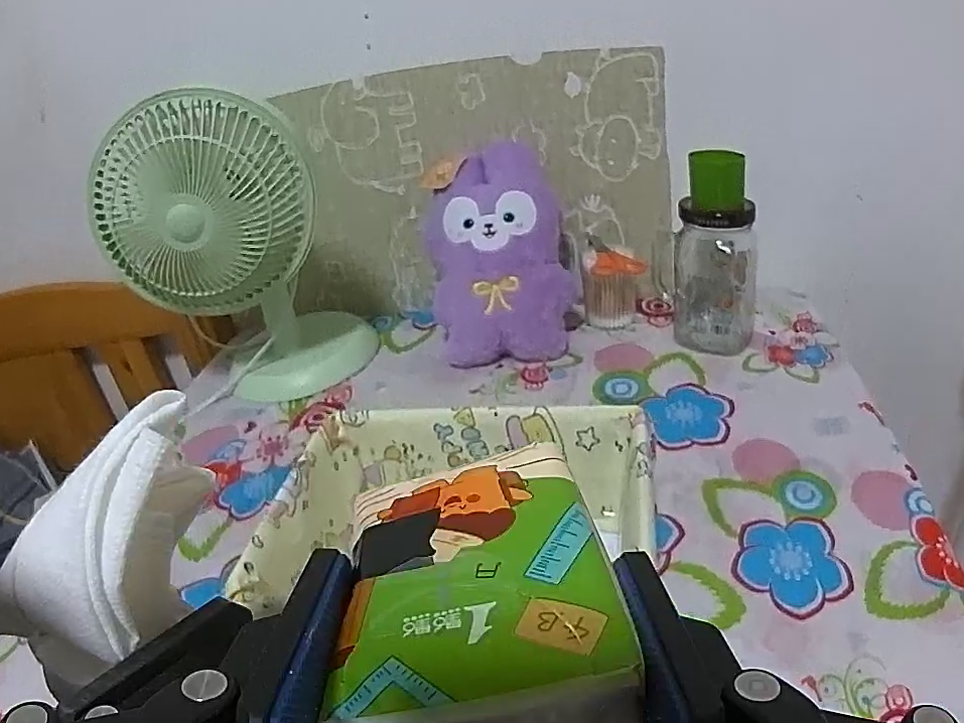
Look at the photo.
[request] If a cord tied at the lens exactly reached the green desk fan, would it be too short for the green tissue pack?
[reply] No
[request] If a divider were set up midway between the green tissue pack and the green desk fan, which compartment would the green tissue pack end up in, from the camera's view: left or right?
[reply] Right
[request] If you scatter-plot the objects' pixel coordinates on matplotlib's default y-up axes without inverting them, which of the purple plush toy or the green tissue pack is plotted higher?
[reply] The green tissue pack
[request] For the green desk fan to come early in a sideways sweep across the picture, which side should the sweep start on, right or left?
[reply] Left
[request] After a horizontal flip (left swapped with right), which half of the image would the part of the wooden headboard seen at (42, 364) be in, right or left?
[reply] Right
[request] Using a camera frame where z increases straight out from the lens, is the z value of the purple plush toy smaller than that of the green tissue pack?
[reply] No
